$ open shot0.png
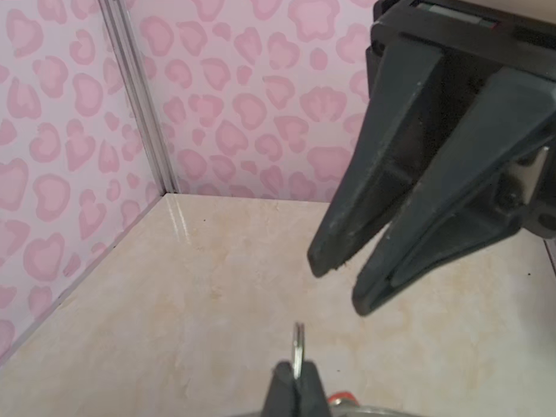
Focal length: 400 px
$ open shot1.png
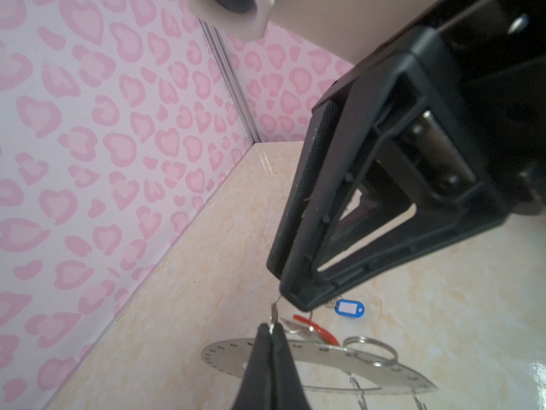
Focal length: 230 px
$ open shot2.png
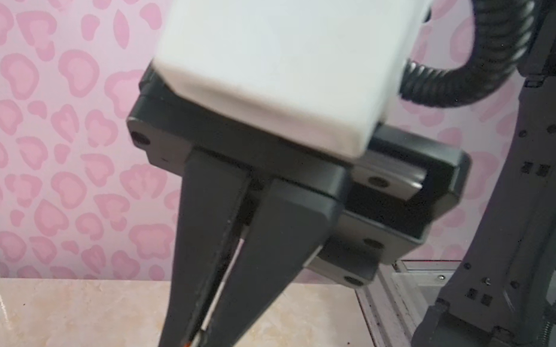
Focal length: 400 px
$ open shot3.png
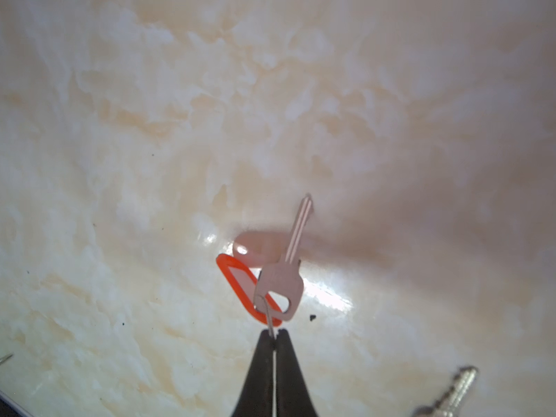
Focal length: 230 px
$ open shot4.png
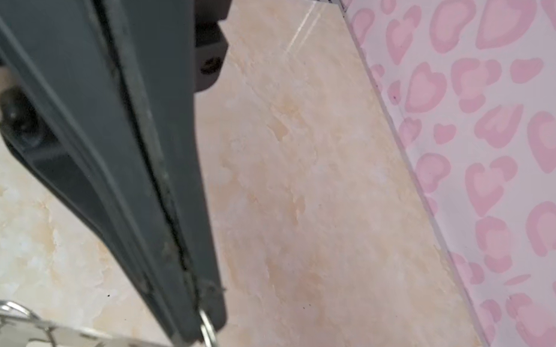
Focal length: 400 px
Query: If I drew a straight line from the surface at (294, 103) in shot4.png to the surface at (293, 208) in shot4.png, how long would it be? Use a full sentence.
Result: The surface at (294, 103) in shot4.png and the surface at (293, 208) in shot4.png are 17.4 cm apart.
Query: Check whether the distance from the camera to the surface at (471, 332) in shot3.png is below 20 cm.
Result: Yep
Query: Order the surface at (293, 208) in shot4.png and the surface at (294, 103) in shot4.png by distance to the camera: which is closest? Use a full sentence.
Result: Of the two, the surface at (293, 208) in shot4.png and the surface at (294, 103) in shot4.png, the one nearest the camera is the surface at (293, 208) in shot4.png.
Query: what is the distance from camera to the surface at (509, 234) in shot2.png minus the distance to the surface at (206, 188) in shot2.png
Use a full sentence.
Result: The surface at (509, 234) in shot2.png sits deeper in the scene than the surface at (206, 188) in shot2.png, by 27.2 cm.
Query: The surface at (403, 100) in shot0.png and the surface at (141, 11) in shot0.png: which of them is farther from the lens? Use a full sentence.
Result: Given the surface at (403, 100) in shot0.png and the surface at (141, 11) in shot0.png, the farther one from the lens is the surface at (141, 11) in shot0.png.
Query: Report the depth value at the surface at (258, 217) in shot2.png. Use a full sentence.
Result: The camera is separated from the surface at (258, 217) in shot2.png by 12.0 cm.
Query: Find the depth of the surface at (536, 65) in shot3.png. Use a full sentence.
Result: In camera coordinates, the surface at (536, 65) in shot3.png has a depth of 8.2 cm.
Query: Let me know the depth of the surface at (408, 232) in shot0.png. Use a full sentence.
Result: The depth of the surface at (408, 232) in shot0.png is 11.7 cm.
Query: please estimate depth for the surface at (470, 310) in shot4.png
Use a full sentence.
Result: From the lens, the surface at (470, 310) in shot4.png is about 61.0 cm away.
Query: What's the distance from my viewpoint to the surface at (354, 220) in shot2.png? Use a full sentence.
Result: The z-distance from the camera to the surface at (354, 220) in shot2.png is 14.4 cm.
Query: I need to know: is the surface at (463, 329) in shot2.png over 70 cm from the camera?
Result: Nope
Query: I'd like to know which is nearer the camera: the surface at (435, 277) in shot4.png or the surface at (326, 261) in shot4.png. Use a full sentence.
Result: Of the surface at (326, 261) in shot4.png and the surface at (435, 277) in shot4.png, the one nearer the lens is the surface at (326, 261) in shot4.png.
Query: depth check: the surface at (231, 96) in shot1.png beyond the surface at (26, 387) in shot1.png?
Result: Yep
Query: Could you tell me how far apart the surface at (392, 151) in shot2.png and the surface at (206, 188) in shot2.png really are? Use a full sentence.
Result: The vector from the surface at (392, 151) in shot2.png to the surface at (206, 188) in shot2.png has a length of 5.4 cm.
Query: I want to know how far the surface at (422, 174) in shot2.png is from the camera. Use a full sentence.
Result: In camera coordinates, the surface at (422, 174) in shot2.png has a depth of 13.4 cm.
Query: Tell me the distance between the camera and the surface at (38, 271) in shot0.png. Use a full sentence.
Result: The surface at (38, 271) in shot0.png appears at a camera distance of 66.3 cm.
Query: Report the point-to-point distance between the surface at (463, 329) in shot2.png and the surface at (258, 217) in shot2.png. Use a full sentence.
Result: The surface at (258, 217) in shot2.png lies at a distance from the surface at (463, 329) in shot2.png of about 35.6 cm.
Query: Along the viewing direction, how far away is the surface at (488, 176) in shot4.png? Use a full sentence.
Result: Looking through the camera, the surface at (488, 176) in shot4.png is about 63.3 cm away.
